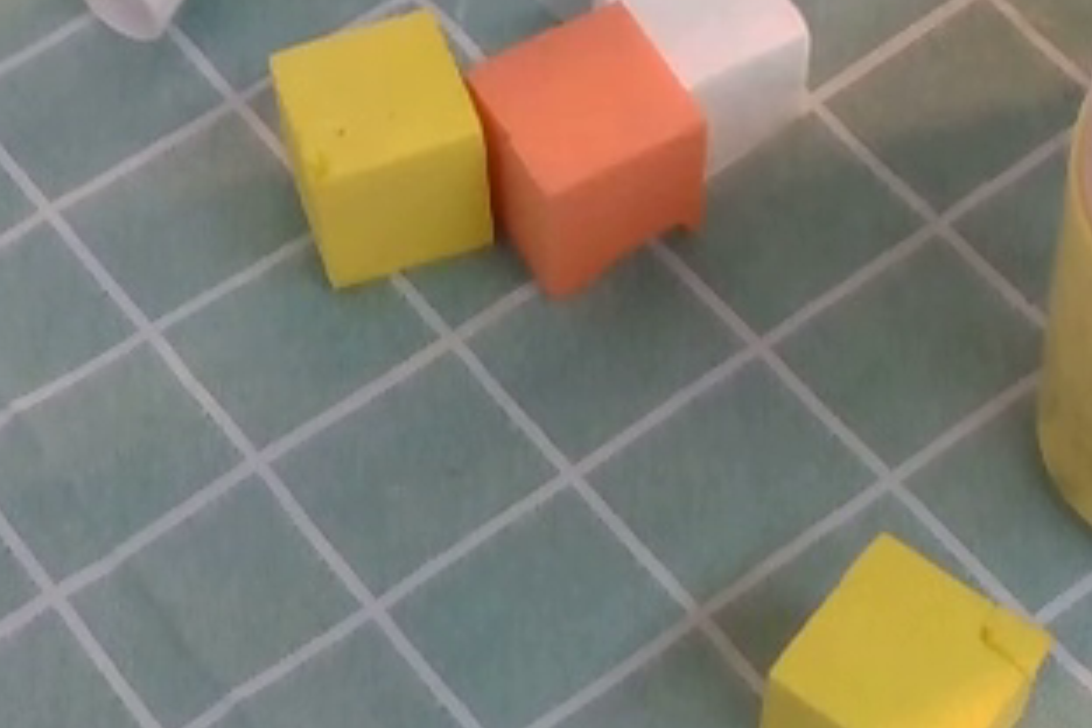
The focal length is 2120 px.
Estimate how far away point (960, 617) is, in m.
0.36
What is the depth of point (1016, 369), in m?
0.43
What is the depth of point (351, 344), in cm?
43.8
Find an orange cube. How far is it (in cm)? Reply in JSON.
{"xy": [593, 127], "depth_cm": 41.3}
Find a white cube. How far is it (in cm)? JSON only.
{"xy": [708, 5], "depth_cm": 43.3}
